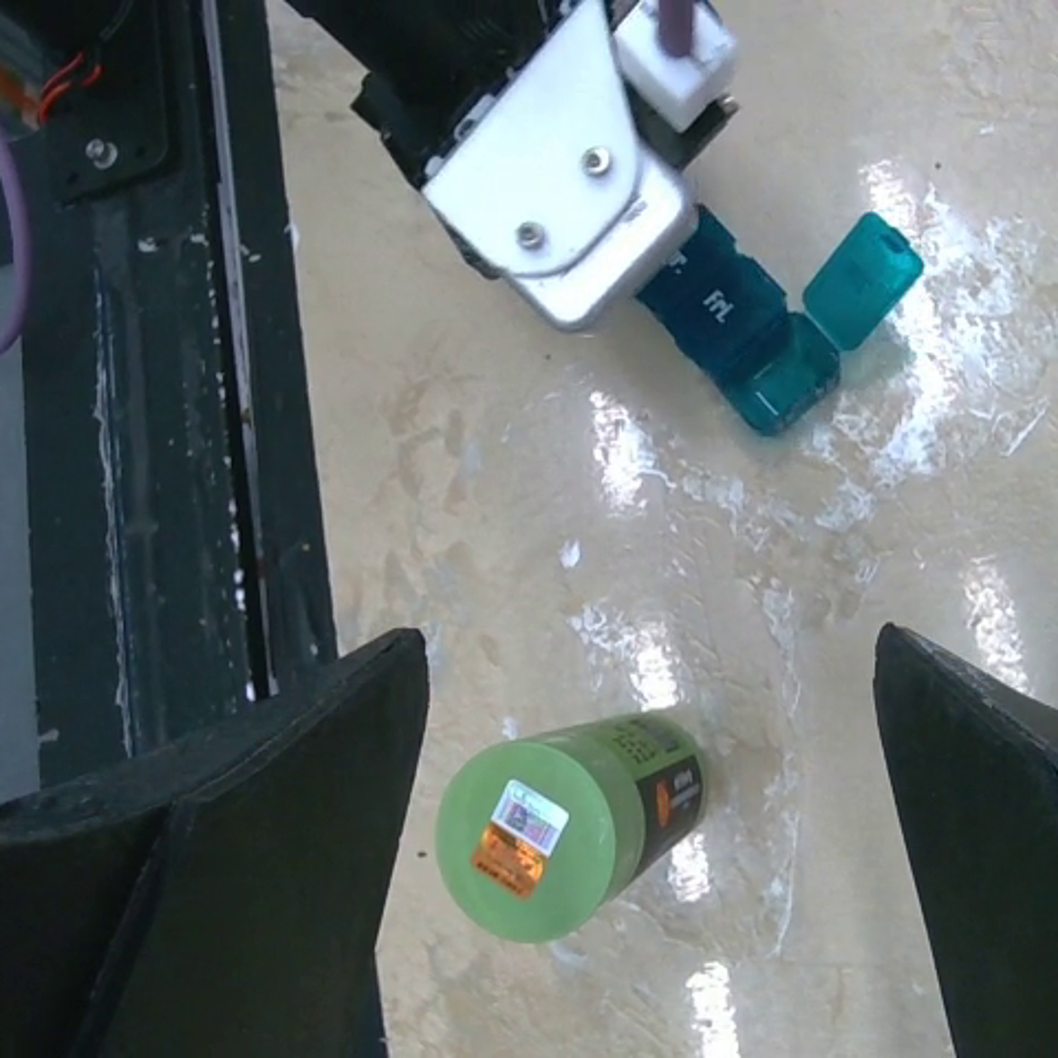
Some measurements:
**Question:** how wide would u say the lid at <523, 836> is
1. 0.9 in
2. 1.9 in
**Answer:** 2

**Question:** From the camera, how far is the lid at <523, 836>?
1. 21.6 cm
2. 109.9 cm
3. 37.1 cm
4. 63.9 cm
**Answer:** 1

